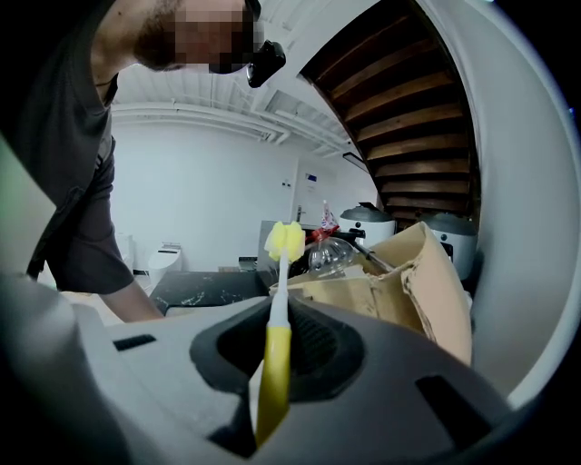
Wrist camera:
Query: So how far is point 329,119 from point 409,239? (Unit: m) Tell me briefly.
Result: Roughly 2.21 m in a straight line.
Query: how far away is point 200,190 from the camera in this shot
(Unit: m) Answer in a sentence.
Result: The depth is 1.88 m.
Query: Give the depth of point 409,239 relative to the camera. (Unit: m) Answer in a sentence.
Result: It's about 0.45 m away.
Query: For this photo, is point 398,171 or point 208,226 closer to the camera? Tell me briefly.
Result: point 398,171
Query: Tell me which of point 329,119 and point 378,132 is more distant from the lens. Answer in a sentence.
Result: Point 329,119 is the farther one.
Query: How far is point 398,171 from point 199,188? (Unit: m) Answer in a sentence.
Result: My estimate is 2.77 m.
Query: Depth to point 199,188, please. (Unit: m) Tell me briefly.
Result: Maybe 1.87 m.
